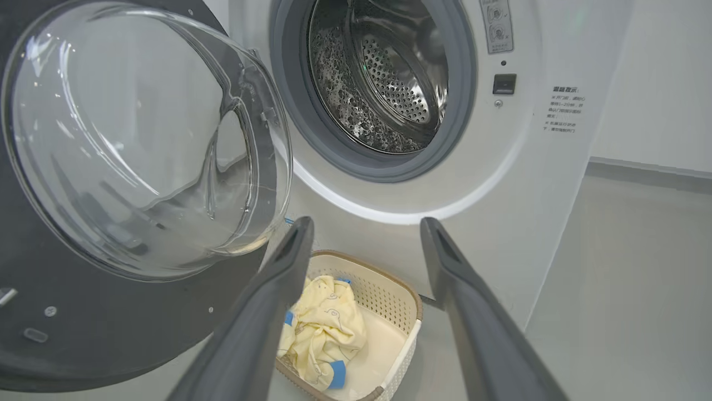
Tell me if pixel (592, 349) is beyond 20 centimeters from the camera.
yes

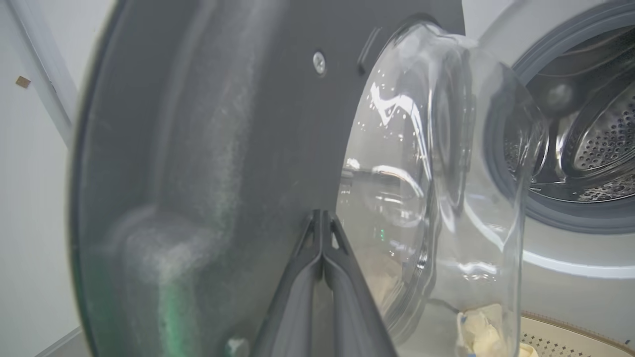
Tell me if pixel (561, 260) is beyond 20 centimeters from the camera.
yes

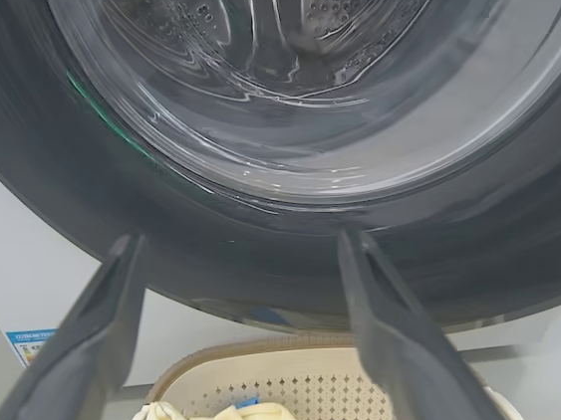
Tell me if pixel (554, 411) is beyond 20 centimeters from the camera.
yes

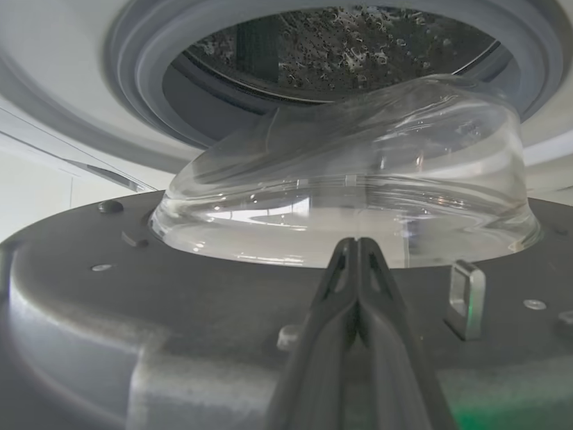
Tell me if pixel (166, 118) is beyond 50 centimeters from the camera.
no

